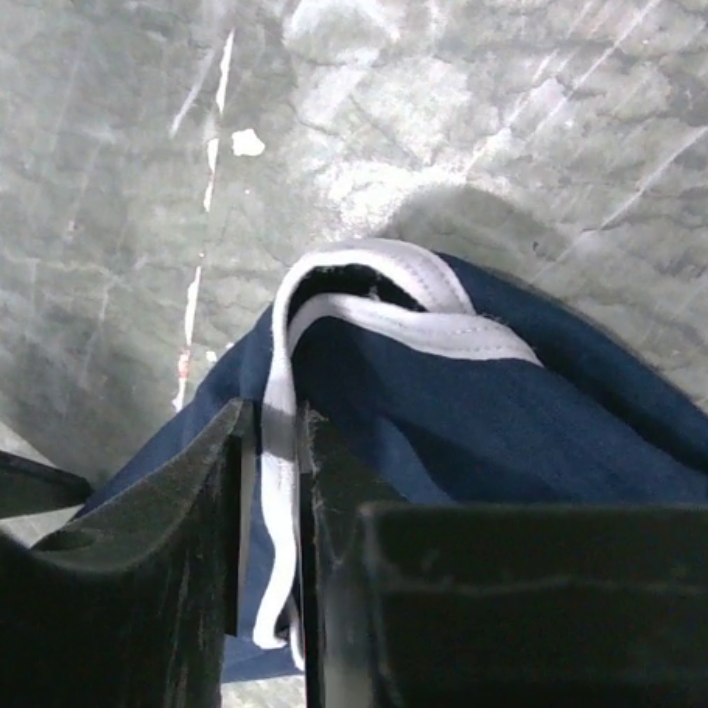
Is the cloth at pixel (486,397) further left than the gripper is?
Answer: no
